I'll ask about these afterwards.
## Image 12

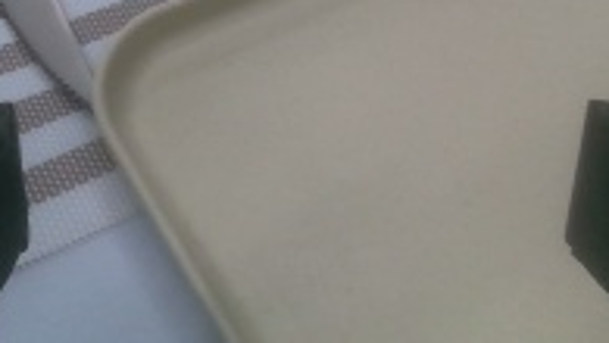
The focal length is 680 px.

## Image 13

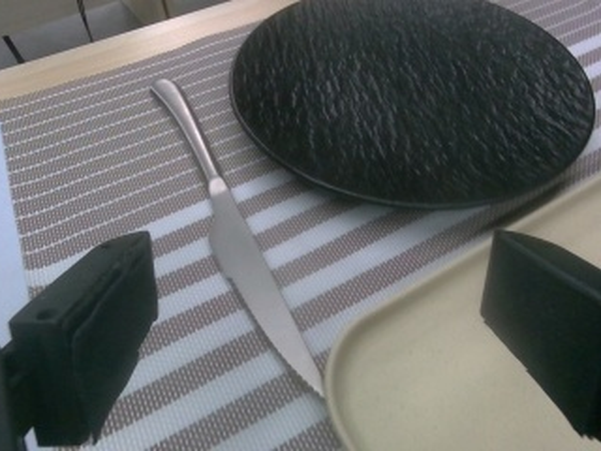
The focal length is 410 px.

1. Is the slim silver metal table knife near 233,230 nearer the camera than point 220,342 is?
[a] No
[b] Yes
a
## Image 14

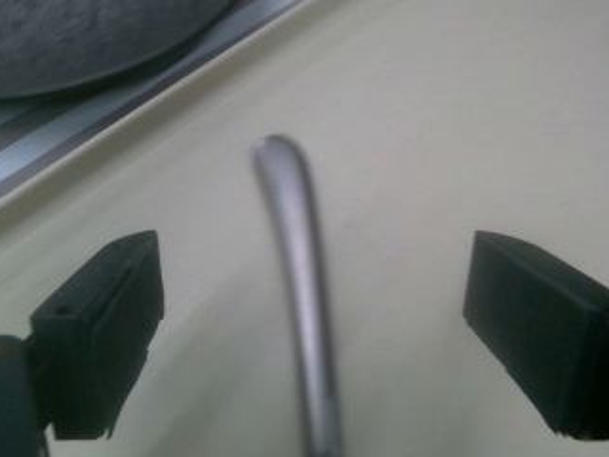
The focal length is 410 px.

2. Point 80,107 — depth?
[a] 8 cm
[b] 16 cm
b
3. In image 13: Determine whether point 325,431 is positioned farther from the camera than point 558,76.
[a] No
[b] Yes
a
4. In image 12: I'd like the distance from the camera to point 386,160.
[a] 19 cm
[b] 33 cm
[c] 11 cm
a
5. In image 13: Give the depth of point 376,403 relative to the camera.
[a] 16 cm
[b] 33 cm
a
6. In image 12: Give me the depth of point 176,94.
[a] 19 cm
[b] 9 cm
a
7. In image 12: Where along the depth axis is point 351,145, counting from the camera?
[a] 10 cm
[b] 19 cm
b
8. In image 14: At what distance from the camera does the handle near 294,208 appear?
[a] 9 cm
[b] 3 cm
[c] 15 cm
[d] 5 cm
c
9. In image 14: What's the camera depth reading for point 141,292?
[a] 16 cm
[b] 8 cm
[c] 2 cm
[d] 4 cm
b
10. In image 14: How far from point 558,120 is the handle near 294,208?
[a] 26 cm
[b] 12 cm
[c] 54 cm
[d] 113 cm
b
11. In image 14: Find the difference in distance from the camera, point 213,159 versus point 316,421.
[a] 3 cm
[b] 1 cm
a
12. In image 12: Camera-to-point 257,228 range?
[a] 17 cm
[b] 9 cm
a
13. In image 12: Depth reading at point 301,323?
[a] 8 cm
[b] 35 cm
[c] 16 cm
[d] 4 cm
c
